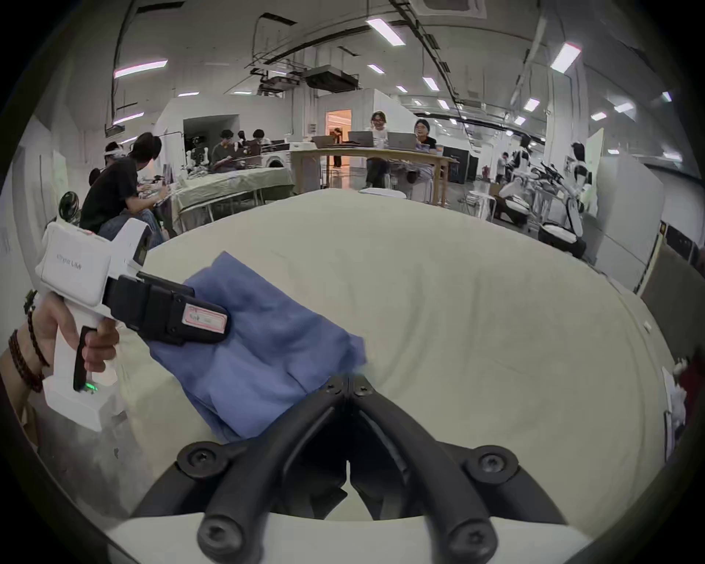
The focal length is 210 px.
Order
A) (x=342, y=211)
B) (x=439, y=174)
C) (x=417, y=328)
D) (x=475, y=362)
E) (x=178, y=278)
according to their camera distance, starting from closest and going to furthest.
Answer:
(x=475, y=362), (x=417, y=328), (x=178, y=278), (x=342, y=211), (x=439, y=174)

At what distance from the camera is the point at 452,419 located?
170 mm

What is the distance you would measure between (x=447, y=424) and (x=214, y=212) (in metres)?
1.854

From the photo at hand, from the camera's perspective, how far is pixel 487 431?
151 mm

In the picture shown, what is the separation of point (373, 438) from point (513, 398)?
0.235 meters

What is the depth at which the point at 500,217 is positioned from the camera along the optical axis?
9.033 ft

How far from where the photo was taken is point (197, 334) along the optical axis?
156 mm

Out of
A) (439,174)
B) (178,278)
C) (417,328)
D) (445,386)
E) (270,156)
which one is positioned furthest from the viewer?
(270,156)

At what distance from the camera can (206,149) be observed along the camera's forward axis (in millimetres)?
3532

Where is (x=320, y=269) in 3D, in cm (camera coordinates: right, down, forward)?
(-6.2, -2.4, 39.9)

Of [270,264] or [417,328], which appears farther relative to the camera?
[270,264]

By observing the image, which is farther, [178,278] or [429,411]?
[178,278]

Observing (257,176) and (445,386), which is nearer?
(445,386)

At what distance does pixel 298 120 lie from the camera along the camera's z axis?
5799mm

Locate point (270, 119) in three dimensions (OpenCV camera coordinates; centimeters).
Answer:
(-279.5, -556.8, 535.3)

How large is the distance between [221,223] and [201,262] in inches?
12.83

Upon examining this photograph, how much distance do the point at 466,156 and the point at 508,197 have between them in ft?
15.285

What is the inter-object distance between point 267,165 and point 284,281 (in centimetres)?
267.1

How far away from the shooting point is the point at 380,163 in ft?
7.582

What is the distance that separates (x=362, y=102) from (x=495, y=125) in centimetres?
481.8

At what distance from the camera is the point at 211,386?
0.138m

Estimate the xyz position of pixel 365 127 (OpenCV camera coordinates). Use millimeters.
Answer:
(401, -4990, 5548)

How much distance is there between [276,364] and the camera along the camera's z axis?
0.179m
